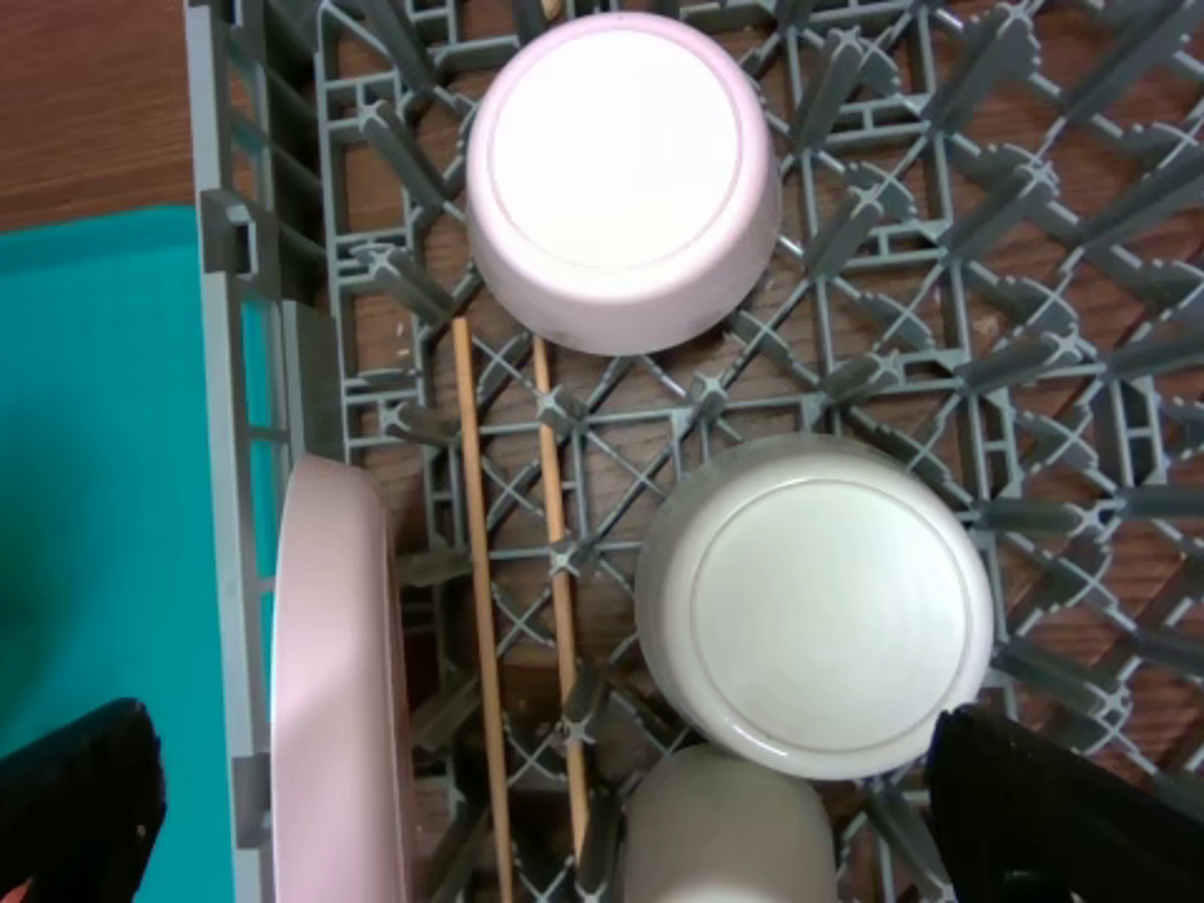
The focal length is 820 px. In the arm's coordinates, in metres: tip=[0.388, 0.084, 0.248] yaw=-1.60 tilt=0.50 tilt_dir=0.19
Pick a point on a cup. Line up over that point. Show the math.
Cup: pixel (811, 575)
Where the gripper would land: (617, 568)
Gap right in the image ~ 0.061 m
Gap up in the image ~ 0.006 m
Image right, in the arm's axes = (cos(yaw), sin(yaw)) = (cos(-1.60), sin(-1.60)) = (-0.029, -1.000)
Image up, in the arm's axes = (-sin(yaw), cos(yaw)) = (1.000, -0.029)
Move = gap right * image right + gap up * image up = 0.061 * (-0.029, -1.000) + 0.006 * (1.000, -0.029) = (0.004, -0.061) m
New position = tip + move = (0.388, 0.084) + (0.004, -0.061) = (0.392, 0.023) m
Length of the move = sqrt(0.004**2 + (-0.061)**2) = 0.061 m
Already lined up (within 0.02 m)? 0.061 >= 0.02, so no
